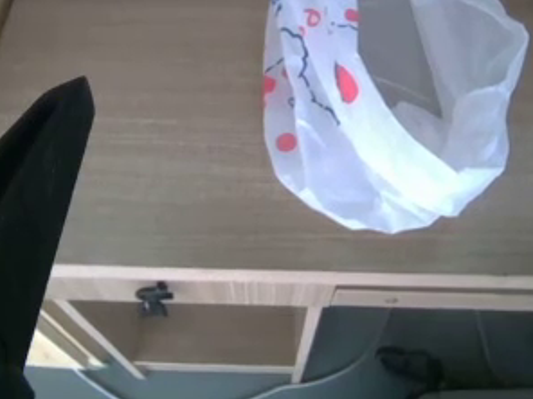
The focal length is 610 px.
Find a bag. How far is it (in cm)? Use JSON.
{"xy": [395, 42], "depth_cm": 56.3}
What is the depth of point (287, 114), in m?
0.483
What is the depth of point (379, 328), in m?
1.123
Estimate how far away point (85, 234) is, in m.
0.467
